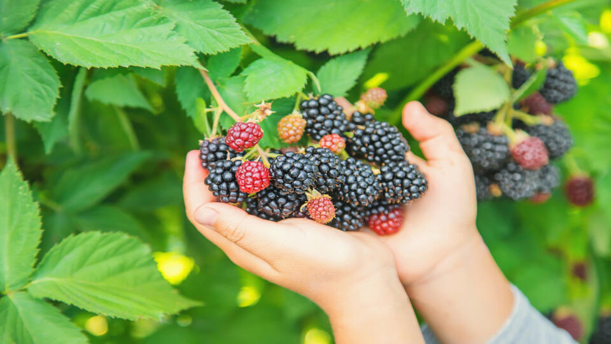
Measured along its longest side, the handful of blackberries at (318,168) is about 8 cm.
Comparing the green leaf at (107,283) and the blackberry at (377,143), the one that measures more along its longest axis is the green leaf.
